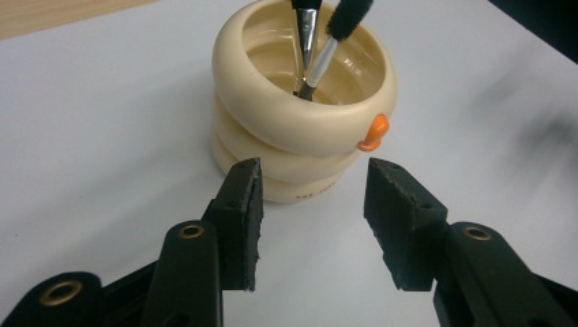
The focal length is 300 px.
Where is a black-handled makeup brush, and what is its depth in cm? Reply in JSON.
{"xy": [307, 15], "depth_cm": 16.2}
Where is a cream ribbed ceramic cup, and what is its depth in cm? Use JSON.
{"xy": [304, 134], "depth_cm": 13.6}
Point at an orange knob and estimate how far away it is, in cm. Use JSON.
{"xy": [370, 143], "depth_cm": 15.1}
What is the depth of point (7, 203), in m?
0.17
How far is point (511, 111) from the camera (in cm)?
34.3
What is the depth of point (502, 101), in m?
0.35
